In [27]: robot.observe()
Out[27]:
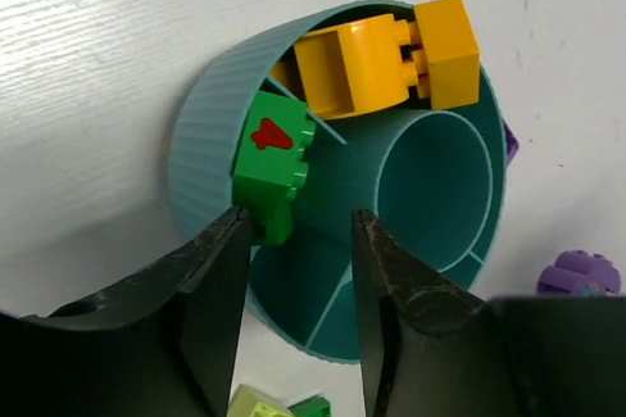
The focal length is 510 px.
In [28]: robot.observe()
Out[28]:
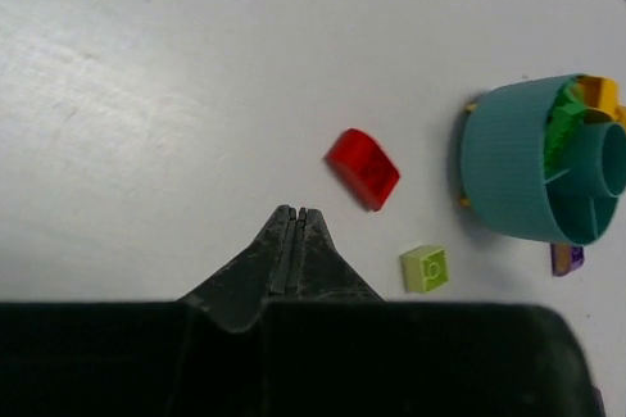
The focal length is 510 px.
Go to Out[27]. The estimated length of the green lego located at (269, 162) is 4.6 centimeters.
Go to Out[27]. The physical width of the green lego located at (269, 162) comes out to 2.4 centimeters.
